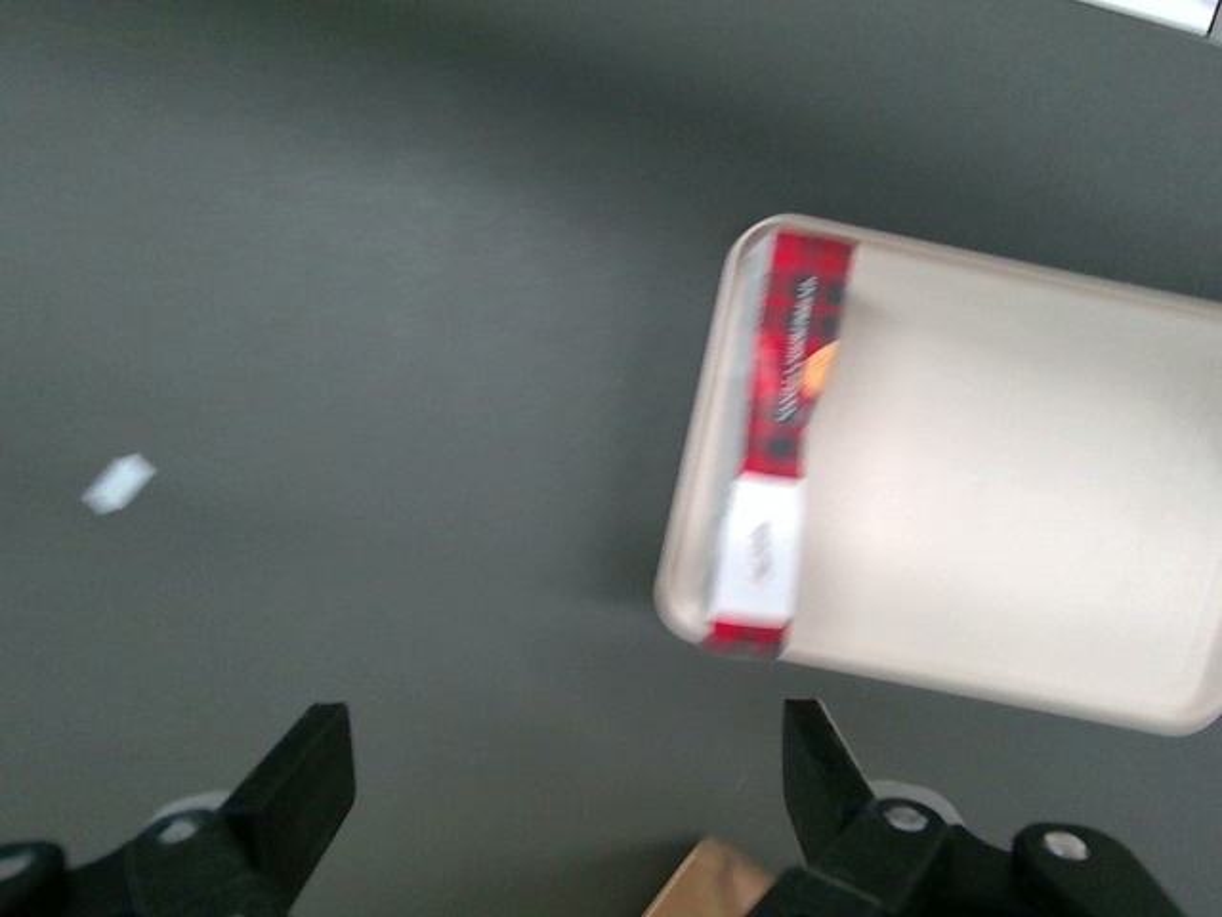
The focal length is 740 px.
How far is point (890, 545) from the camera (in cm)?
47.2
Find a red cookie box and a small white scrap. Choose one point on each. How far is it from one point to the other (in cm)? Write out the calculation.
Red cookie box: pixel (783, 423), depth ≈ 36.5 cm
Small white scrap: pixel (121, 484), depth ≈ 47.5 cm
Gap in the image plane ≈ 40.3 cm
Depth gap = 47.5 - 36.5 = 11.0 cm
Straight-line distance = √(gap in the image plane² + depth gap²) = √(40.3² + 11.0²) = 41.8 cm
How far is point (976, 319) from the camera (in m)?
0.46
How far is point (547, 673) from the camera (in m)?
0.49
